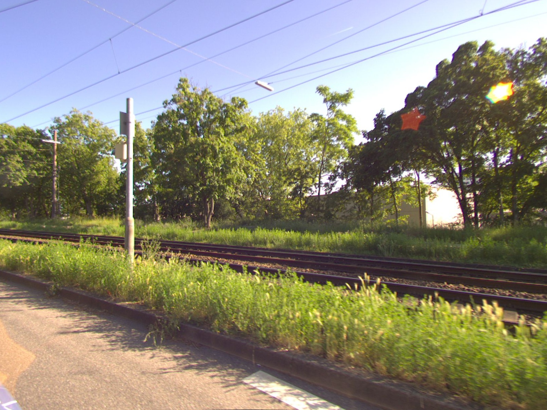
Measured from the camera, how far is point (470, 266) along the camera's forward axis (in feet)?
30.3

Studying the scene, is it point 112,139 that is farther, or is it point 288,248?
point 112,139

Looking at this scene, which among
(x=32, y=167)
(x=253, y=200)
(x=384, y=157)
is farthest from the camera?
(x=32, y=167)

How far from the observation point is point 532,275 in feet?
27.2

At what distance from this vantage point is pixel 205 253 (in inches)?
517

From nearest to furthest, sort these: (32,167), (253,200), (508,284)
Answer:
(508,284) → (253,200) → (32,167)

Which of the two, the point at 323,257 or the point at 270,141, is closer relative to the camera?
the point at 323,257

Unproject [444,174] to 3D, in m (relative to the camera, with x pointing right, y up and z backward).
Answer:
(11.45, 2.02, -23.72)

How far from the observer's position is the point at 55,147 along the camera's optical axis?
1589 inches

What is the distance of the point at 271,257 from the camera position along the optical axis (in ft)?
40.4

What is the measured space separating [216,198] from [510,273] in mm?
19878

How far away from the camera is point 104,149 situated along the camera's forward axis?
148 feet

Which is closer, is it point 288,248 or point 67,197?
point 288,248

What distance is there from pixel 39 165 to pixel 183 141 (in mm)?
27833

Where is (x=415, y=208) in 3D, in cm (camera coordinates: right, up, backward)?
(1368, -37, -3393)

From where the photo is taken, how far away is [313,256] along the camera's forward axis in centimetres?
1163

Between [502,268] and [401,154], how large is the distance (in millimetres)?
12864

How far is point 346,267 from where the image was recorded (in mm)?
9989

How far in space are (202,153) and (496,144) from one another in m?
17.7

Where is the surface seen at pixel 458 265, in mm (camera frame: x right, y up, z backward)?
(4899, -1563, -9401)

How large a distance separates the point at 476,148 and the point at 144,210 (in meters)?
35.6

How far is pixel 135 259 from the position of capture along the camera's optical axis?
1163cm

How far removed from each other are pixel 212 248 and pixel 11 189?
4541 centimetres
